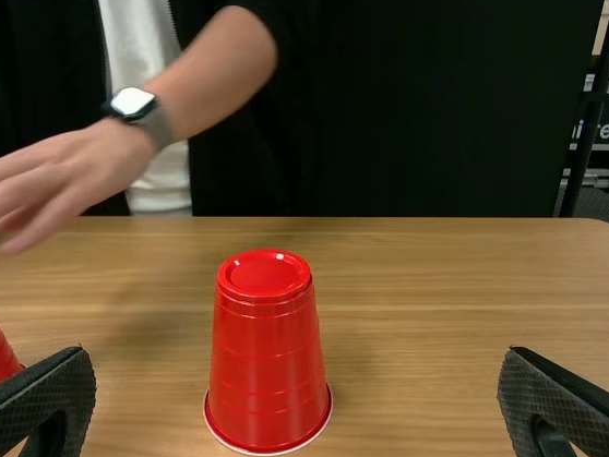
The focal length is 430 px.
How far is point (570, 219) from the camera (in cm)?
62.9
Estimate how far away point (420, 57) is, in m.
0.731
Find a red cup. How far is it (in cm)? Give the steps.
Pixel: (269, 403)
Edge pixels: (267, 251), (267, 455)
Size in pixels = 455 − 251 = 204 px
True size ≈ 13.7 cm
Distance from the camera = focal length × true size / size in pixels = 430 × 13.7 / 204 = 28.9 cm
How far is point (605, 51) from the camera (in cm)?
89.5
